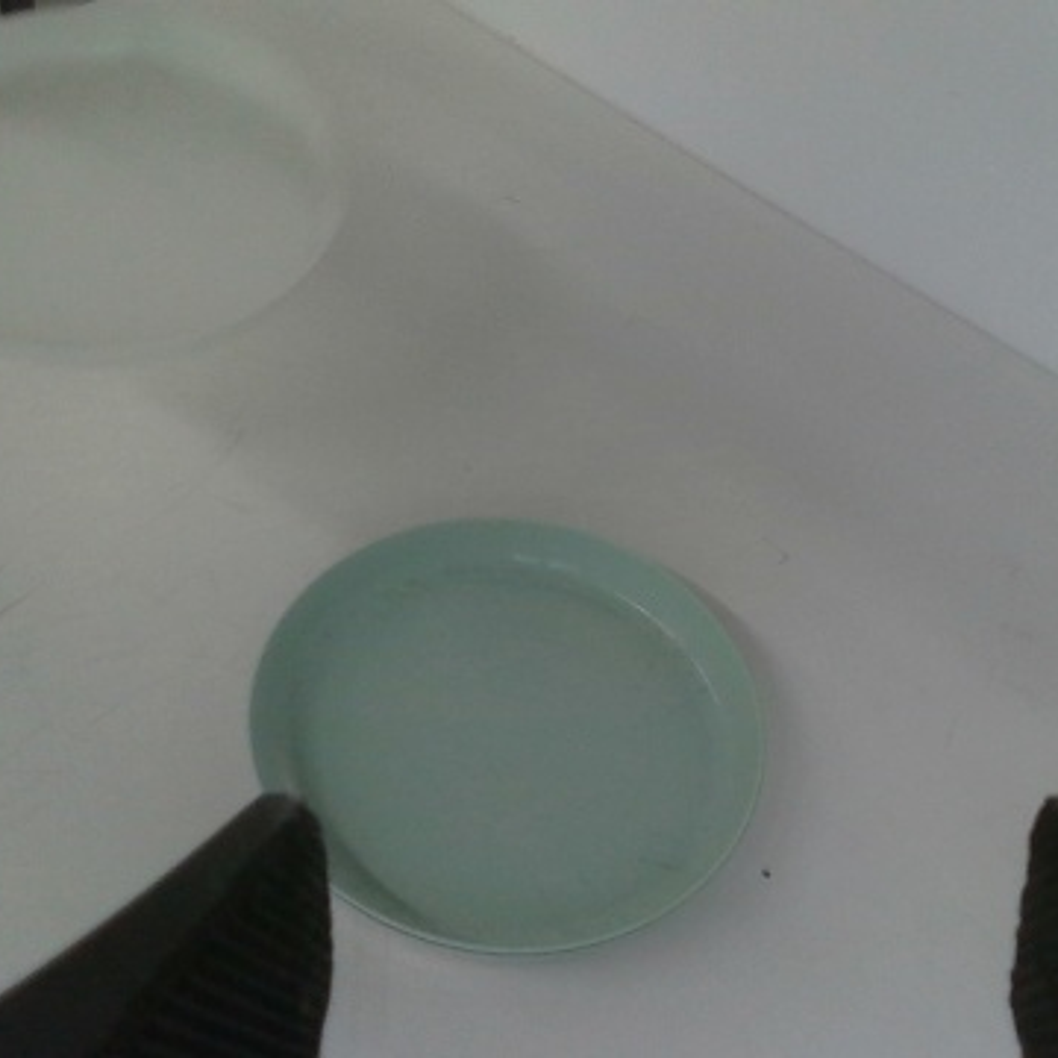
Which one is more in the foreground, the lifted white bowl near 86,177 or the mint green bowl near 506,733?
=> Looks like the mint green bowl.
For a 0.3 m opening, is the mint green bowl near 506,733 narrow enough? (Y/N)
=> Y
Quick check: how far is the lifted white bowl near 86,177 from the mint green bowl near 506,733?
=> About 0.333 m.
